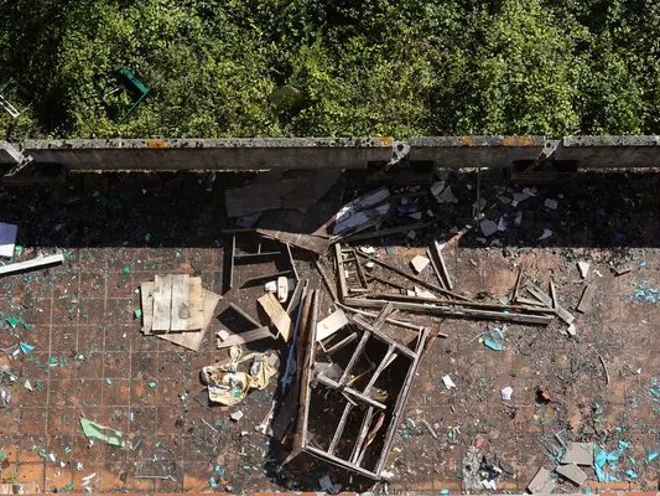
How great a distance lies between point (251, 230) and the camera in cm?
892

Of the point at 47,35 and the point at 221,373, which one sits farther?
the point at 47,35

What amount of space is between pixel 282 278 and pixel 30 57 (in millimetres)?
5291

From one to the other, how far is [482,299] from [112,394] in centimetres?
472

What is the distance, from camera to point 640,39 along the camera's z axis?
9950 mm

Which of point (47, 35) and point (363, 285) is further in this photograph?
point (47, 35)

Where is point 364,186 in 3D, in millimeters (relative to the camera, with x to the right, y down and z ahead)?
(439, -776, 8965)

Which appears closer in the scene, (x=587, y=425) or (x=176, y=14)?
(x=587, y=425)

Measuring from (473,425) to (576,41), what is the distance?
5.59 m

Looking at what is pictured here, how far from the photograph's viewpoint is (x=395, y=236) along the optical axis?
29.3 ft

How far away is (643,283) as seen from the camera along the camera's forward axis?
8.74m

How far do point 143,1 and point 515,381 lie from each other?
742 cm

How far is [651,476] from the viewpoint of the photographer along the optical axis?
27.6ft

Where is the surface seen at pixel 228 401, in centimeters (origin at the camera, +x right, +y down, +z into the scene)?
(-123, 186, 862)

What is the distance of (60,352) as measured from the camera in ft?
29.1

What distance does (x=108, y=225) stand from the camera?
30.0 ft

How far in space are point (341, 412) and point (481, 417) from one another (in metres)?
1.70

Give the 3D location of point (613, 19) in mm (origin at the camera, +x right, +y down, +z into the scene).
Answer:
(4030, -3247, 10032)

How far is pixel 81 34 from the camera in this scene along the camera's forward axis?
33.4ft

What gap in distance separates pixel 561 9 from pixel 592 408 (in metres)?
5.59

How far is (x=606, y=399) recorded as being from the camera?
8562 millimetres
